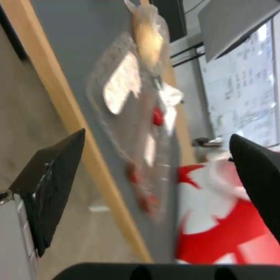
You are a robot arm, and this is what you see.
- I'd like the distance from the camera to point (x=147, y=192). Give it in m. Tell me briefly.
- Its depth is about 0.319 metres.
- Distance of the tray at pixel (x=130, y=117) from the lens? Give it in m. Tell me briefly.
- Close to 0.328 metres.
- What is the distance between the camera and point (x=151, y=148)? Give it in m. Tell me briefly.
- It's 0.385 metres away.
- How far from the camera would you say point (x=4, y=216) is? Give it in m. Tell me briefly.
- Roughly 0.067 metres from the viewpoint.
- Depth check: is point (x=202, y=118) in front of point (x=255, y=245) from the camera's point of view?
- no
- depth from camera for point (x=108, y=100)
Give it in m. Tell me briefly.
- Depth: 0.263 metres.
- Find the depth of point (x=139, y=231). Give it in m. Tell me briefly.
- Point (x=139, y=231) sits about 0.293 metres away.
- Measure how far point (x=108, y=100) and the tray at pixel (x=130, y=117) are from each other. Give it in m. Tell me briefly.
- Estimated: 0.072 metres.
